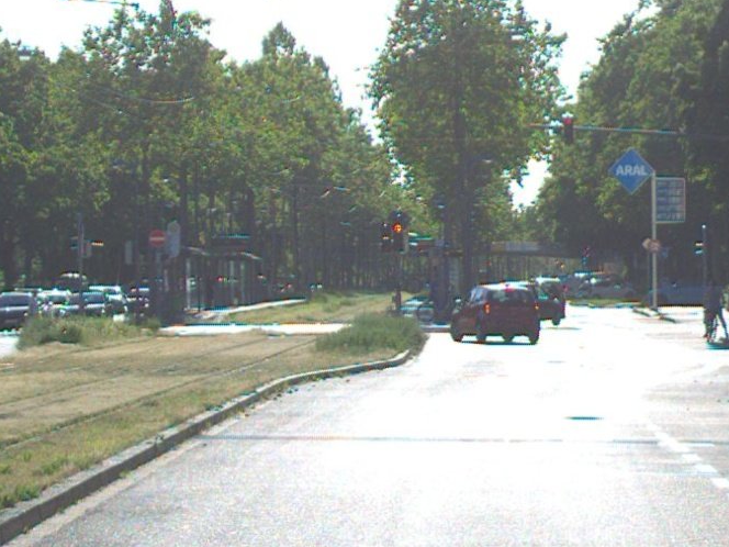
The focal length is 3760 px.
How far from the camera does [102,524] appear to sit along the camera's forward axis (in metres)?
24.1

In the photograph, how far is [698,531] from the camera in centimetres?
2373

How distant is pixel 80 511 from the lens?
2446 cm

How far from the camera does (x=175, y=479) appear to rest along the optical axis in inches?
1167
